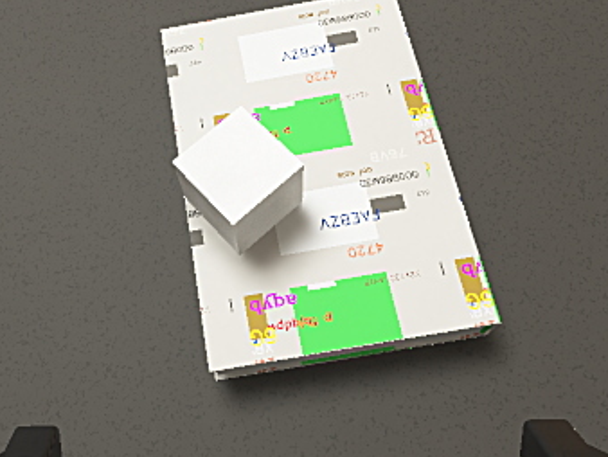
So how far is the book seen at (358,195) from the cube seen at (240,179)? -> around 0.064 m
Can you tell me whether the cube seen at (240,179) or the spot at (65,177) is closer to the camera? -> the cube seen at (240,179)
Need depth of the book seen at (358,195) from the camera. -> around 0.312 m
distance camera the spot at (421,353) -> around 0.313 m
